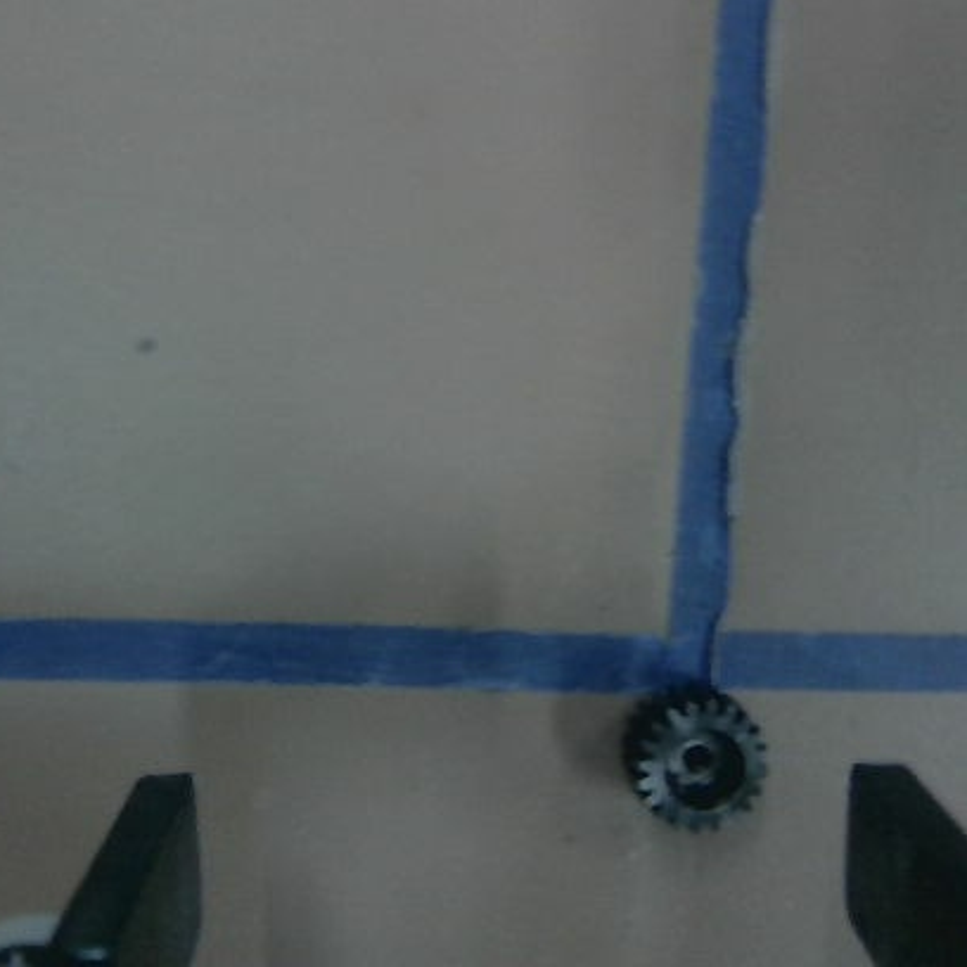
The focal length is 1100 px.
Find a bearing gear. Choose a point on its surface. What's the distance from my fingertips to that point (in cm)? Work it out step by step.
Where the fingertips would meet: pixel (515, 796), depth ≈ 16.0 cm
Bearing gear: pixel (695, 752), depth ≈ 17.9 cm
Forward = object depth - fingertip depth = 17.9 - 16.0 = 1.9 cm
Right of the fingertips ≈ 3.1 cm
Down from the fingertips ≈ -0.1 cm
Total distance = sqrt(forward^2 + right^2 + down^2) = sqrt(1.9^2 + 3.1^2 + (-0.1)^2) = 3.6 cm
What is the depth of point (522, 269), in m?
0.178
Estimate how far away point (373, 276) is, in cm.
17.6
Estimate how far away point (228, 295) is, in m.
0.174
